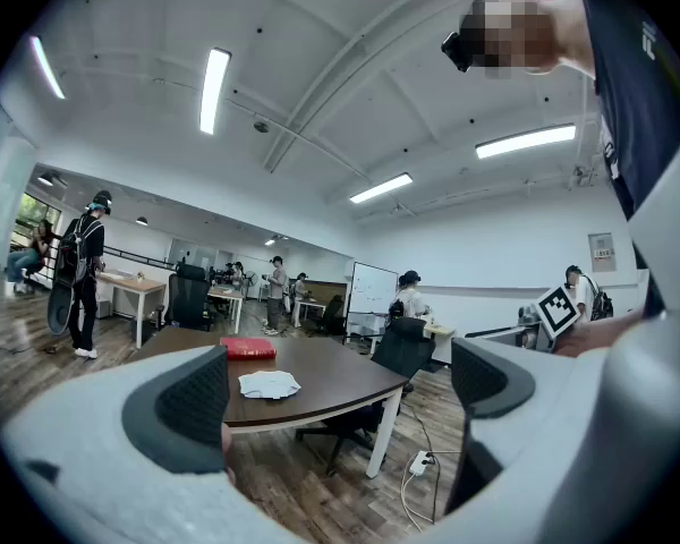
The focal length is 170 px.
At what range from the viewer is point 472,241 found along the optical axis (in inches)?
104.71

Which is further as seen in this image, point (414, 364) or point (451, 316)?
point (451, 316)

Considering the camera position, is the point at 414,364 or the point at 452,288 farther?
the point at 452,288

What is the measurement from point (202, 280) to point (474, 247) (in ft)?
14.442

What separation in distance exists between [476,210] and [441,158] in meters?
1.291

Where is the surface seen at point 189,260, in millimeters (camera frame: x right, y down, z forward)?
(-4575, -317, 4250)

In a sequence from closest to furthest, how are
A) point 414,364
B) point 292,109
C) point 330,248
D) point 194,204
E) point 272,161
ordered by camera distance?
point 414,364 < point 292,109 < point 194,204 < point 272,161 < point 330,248

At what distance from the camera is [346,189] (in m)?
3.734

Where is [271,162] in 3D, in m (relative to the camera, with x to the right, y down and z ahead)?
(-1.482, -2.338, 3.136)

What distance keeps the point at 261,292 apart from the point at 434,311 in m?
5.659

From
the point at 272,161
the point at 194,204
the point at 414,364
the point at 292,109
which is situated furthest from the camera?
the point at 272,161

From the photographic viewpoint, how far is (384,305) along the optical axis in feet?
11.860

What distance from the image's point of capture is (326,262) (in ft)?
19.264

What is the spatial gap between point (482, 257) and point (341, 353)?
9.659 ft

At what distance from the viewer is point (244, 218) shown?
313.4cm

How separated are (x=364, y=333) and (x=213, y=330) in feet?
10.614

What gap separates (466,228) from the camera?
9.047 feet

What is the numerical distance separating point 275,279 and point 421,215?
141.82 inches

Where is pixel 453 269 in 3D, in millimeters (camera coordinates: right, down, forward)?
(2152, -38, 2887)

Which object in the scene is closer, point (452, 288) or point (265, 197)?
point (452, 288)

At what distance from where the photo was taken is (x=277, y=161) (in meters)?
3.046

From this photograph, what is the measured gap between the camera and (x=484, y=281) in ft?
7.951

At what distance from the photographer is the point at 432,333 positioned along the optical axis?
2.916 meters
